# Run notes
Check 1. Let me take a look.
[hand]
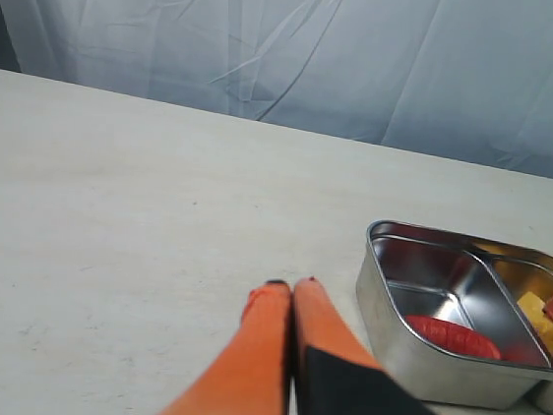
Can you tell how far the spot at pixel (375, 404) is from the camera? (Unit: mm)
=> Its depth is about 68 mm.
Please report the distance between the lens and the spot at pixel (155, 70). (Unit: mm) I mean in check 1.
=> 745 mm, roughly.
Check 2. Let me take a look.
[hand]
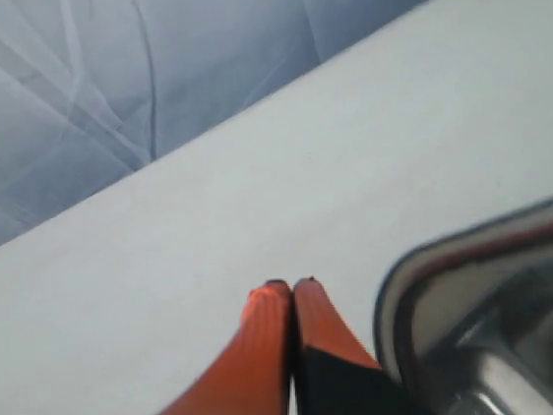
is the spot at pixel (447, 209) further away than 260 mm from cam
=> yes
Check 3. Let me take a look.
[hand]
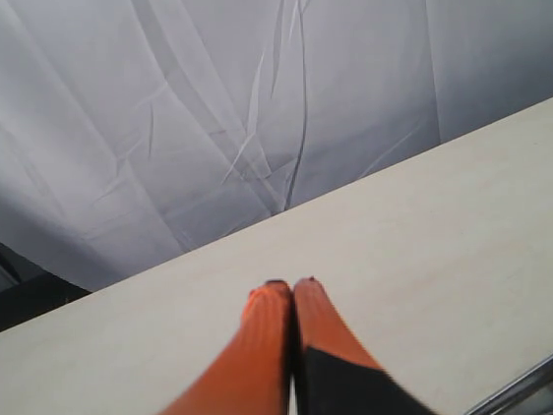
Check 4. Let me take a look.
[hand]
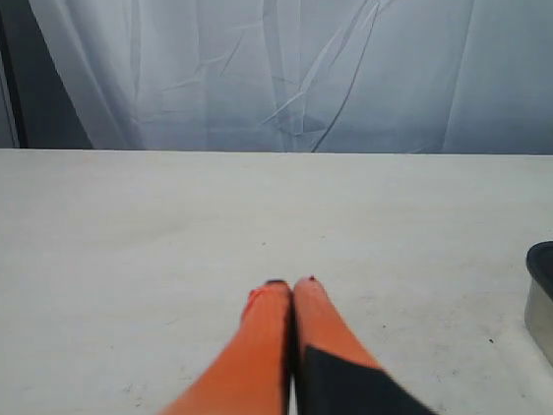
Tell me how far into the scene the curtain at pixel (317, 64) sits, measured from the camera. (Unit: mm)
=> About 747 mm.
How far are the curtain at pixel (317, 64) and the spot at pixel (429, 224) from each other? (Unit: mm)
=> Roughly 328 mm in a straight line.
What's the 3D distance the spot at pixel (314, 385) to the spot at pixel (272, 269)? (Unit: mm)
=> Looks like 396 mm.
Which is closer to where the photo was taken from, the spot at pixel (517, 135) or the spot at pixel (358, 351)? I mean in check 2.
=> The spot at pixel (358, 351), it seems.
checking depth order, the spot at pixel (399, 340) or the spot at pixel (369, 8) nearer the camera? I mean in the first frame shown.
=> Should be the spot at pixel (399, 340).
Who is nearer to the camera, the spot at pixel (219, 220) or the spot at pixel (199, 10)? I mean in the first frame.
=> That would be the spot at pixel (219, 220).
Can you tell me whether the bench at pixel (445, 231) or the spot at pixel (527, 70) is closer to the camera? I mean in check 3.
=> The bench at pixel (445, 231) sits closer.
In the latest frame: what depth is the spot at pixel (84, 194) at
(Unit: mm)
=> Somewhere near 579 mm.
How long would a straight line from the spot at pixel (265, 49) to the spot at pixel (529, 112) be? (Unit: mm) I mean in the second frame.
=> Estimated: 295 mm.
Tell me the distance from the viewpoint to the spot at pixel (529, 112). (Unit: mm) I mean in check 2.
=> Roughly 399 mm from the viewpoint.
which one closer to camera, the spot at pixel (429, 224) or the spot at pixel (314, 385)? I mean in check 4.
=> Going with the spot at pixel (314, 385).
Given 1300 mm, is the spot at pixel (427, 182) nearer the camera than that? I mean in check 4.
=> yes
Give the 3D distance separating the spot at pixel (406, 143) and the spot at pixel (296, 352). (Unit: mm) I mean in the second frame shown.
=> The distance is about 343 mm.
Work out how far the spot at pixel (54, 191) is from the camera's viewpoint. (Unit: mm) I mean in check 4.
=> 582 mm or so.
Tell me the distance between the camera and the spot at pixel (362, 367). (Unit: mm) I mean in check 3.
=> It's 79 mm away.
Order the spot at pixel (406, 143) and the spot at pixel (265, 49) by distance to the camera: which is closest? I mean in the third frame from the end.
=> Should be the spot at pixel (406, 143).
